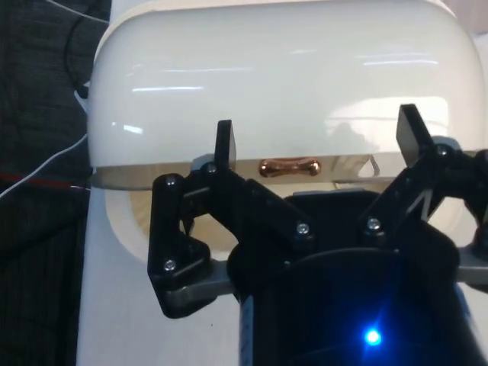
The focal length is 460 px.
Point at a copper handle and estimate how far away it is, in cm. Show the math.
Location: (288, 167)
Edges: (258, 168), (320, 166)
Size in pixels = √((320 - 258)² + (168 - 166)²) = 62 px
True size ≈ 4.2 cm
Distance from the camera = focal length × true size / size in pixels = 460 × 4.2 / 62 = 31.2 cm
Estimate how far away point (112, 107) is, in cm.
33.9
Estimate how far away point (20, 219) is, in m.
1.476
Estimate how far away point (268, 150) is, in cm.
32.2
